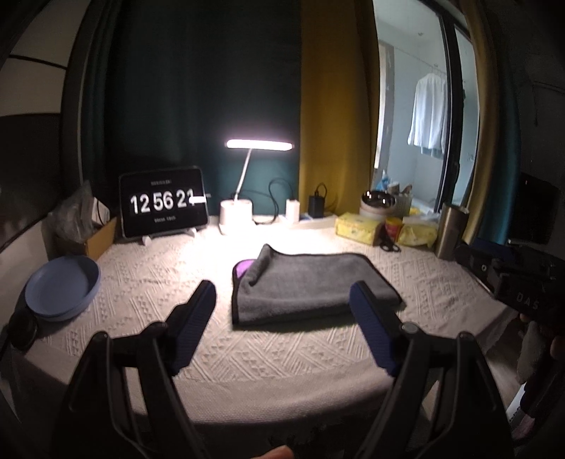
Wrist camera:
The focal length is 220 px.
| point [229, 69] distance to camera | 47.3 cm |
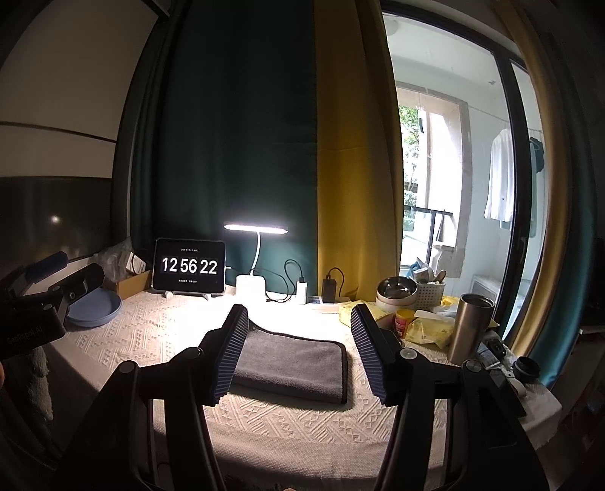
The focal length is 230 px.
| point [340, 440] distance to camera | 24.1 cm |
